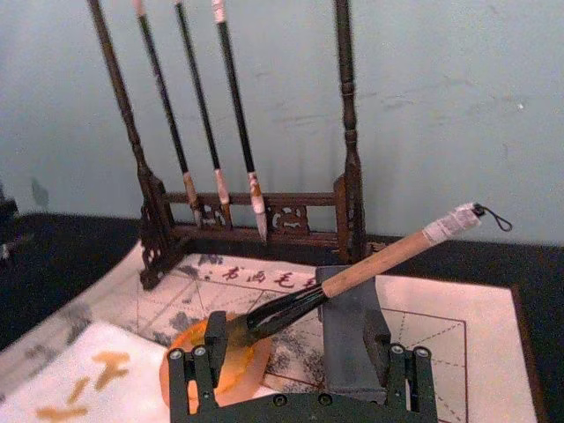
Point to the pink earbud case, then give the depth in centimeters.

I don't see any pink earbud case in this image.

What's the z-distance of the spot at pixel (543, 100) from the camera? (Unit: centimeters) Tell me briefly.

Roughly 33.0 cm from the viewpoint.

